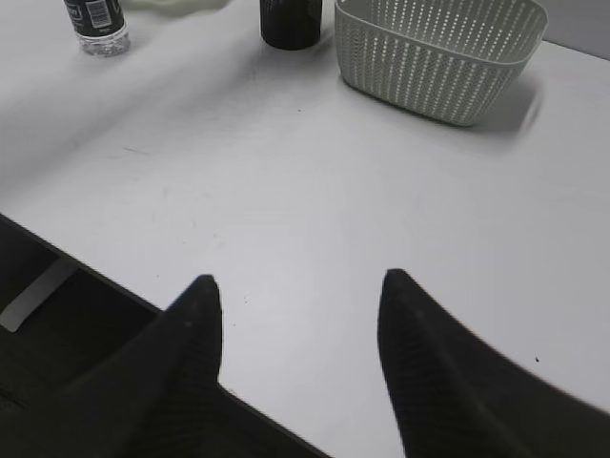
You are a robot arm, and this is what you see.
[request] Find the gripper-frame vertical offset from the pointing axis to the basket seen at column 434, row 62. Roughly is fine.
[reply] 0.02 metres up
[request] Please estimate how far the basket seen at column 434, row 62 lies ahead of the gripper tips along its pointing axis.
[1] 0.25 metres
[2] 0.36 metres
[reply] 2
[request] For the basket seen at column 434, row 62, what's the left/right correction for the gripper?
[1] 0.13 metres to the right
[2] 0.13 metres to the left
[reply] 1
